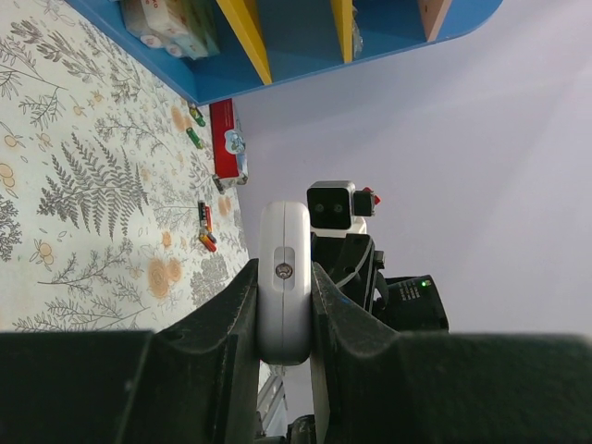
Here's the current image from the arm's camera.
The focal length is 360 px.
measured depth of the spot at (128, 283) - 35.0 cm
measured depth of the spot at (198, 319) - 8.5 cm
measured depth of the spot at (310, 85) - 82.0 cm
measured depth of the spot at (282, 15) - 60.1 cm
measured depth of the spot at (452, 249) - 75.3 cm
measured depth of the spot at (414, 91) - 77.8 cm
